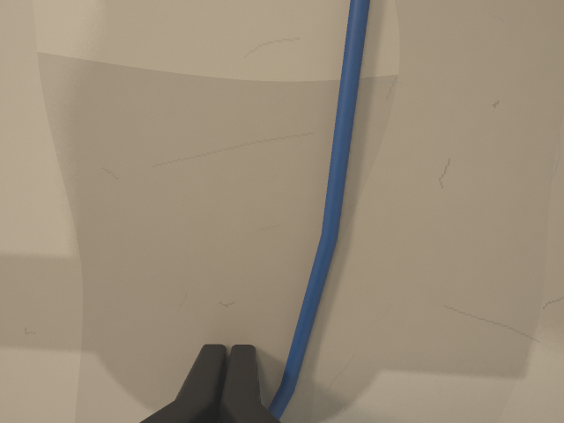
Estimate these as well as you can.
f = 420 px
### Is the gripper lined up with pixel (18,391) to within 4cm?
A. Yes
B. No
B. No

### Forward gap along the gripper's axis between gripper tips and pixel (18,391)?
5mm

